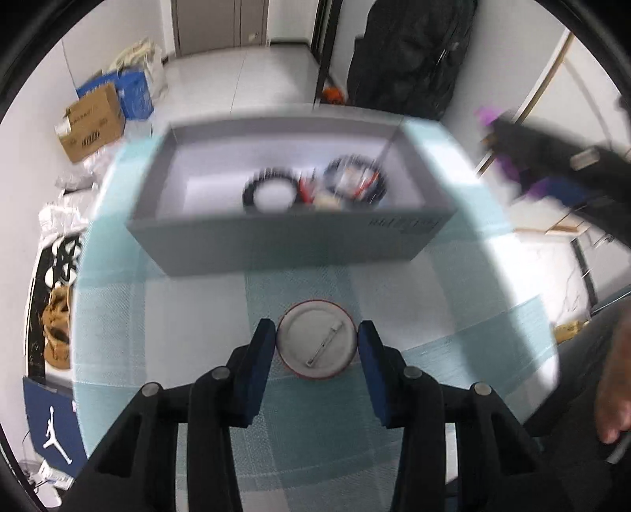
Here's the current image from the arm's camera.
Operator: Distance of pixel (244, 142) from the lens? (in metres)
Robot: 0.163
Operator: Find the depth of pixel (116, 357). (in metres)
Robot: 0.115
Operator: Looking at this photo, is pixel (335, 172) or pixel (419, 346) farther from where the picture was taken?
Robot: pixel (335, 172)
